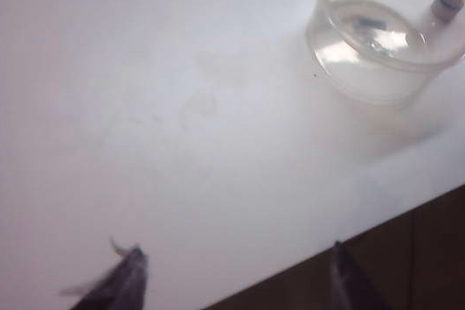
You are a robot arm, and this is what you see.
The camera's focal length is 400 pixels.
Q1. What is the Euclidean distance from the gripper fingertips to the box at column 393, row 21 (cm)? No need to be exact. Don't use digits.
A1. Forty-two centimetres.

